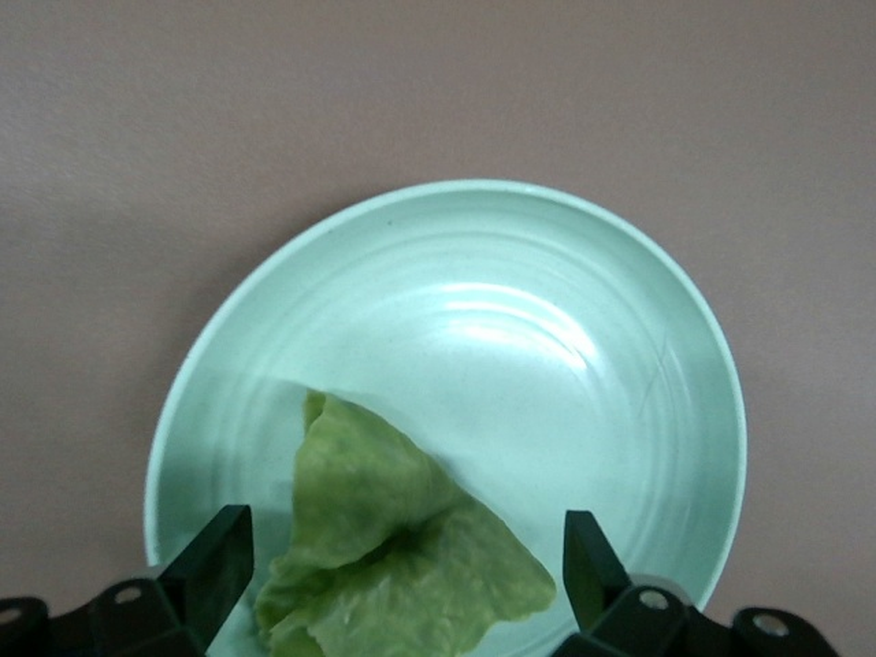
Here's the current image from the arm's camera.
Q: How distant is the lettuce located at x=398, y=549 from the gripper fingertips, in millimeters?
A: 7 mm.
